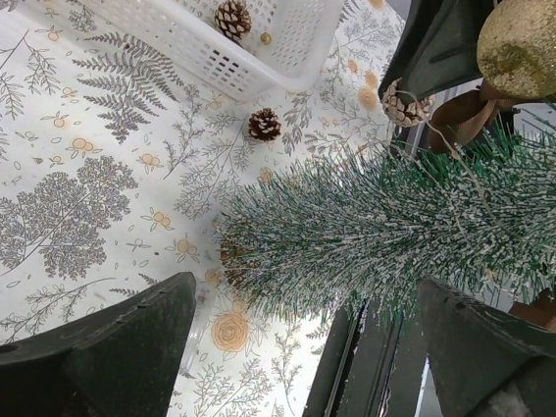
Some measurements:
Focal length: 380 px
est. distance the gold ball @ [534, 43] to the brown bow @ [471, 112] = 9.2 cm
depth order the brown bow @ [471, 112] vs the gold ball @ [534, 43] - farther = The brown bow
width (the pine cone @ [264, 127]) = 3.6 cm
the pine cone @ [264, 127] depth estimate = 43.3 cm
